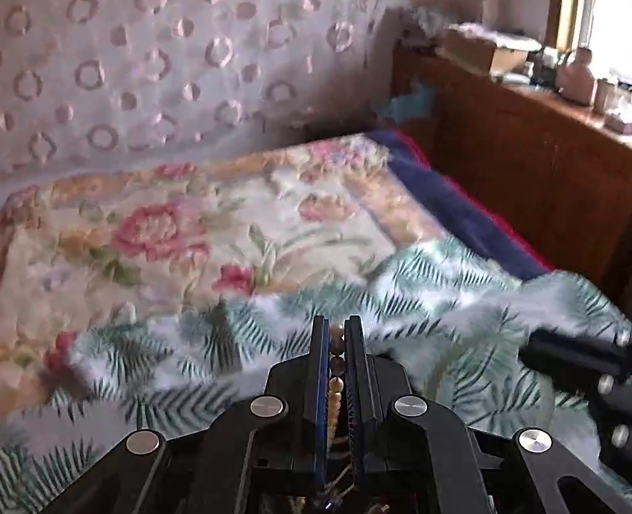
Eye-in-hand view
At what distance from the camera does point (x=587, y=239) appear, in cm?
Looks like 121.7 centimetres.
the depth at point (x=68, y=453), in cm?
About 26.1 centimetres.
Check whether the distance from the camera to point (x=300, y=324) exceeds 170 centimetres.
no
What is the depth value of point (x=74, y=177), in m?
Somewhere near 1.147 metres.
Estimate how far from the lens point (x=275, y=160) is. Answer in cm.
129.8 centimetres from the camera.
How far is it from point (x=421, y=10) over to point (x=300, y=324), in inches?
It comes to 73.3 inches.
